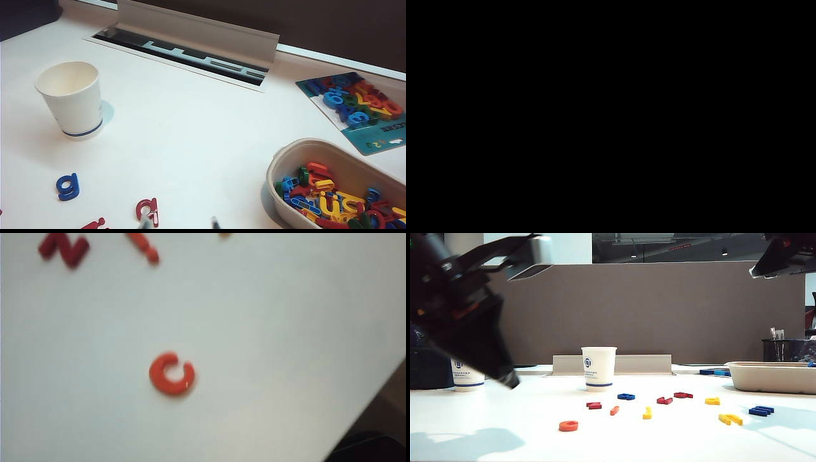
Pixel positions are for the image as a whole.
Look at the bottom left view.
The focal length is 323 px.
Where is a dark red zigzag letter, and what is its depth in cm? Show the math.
Location: (64, 247)
Opposite edges: (44, 238), (83, 257)
Size in pixels = sqrt((83 - 44)^2 + (257 - 238)^2) = 43 px
Real size: about 2.4 cm
Depth = focal length * real size / size in pixels = 323 * 2.4 / 43 = 18.0 cm
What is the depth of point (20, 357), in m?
0.177
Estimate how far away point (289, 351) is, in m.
0.184
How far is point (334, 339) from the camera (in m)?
0.187
